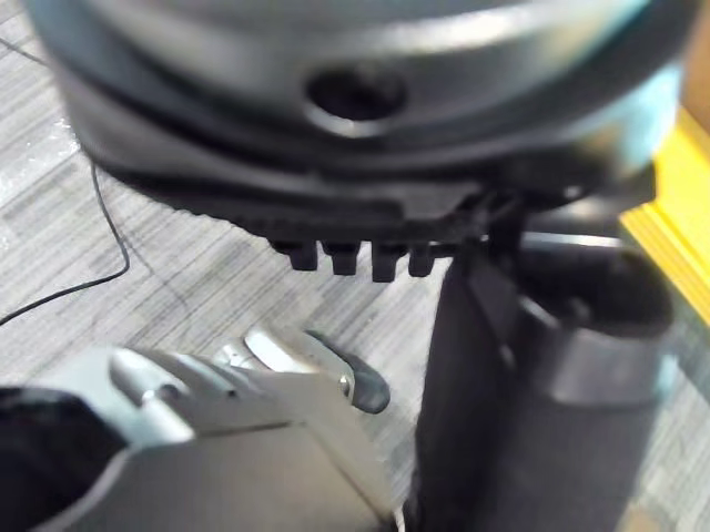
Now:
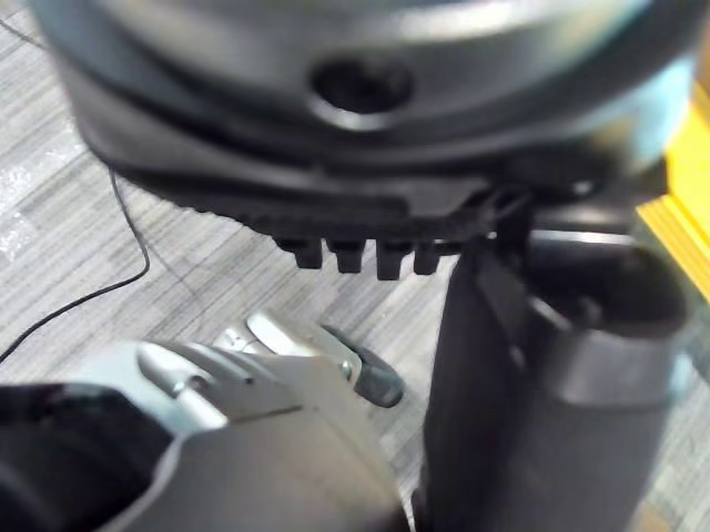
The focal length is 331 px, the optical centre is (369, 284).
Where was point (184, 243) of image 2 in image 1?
[169, 247]
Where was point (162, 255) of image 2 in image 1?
[146, 260]
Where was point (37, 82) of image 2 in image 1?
[22, 89]
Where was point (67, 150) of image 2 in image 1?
[50, 157]
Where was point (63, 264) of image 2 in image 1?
[44, 270]
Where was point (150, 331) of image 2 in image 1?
[130, 339]
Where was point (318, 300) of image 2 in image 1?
[303, 306]
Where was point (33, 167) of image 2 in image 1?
[15, 174]
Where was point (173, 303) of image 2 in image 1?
[155, 309]
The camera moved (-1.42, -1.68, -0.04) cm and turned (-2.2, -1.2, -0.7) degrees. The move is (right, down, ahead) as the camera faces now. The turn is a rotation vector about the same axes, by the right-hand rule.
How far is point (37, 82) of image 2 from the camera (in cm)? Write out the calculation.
Match in image 1: (22, 89)
Lens distortion: too large to triangulate
Estimated depth ≈ 54.0 cm
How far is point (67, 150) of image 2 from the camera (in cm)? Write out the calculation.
Match in image 1: (50, 157)
Lens distortion: small
Corrected for the turn = (50, 157) rotated by (2.2, 1.2, 0.7) degrees = (60, 141)
Shift in y = 141 - 150 = -9 px, too small to triangulate
Estimated depth ≈ 55.4 cm
